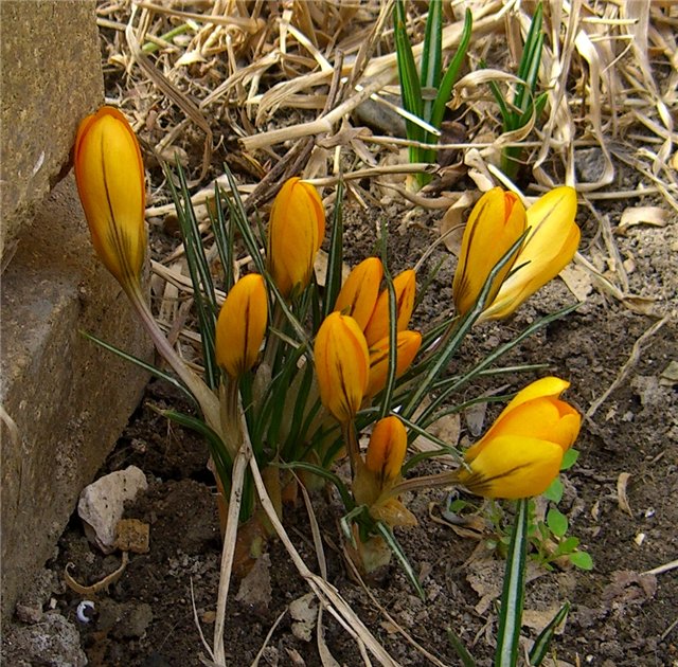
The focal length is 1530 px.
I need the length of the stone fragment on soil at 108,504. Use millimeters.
about 18 mm
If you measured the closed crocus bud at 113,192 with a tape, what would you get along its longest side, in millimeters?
about 35 mm
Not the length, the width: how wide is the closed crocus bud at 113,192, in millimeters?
about 12 mm
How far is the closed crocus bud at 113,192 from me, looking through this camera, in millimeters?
about 292 mm
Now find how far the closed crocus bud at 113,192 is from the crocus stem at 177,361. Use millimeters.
about 35 mm
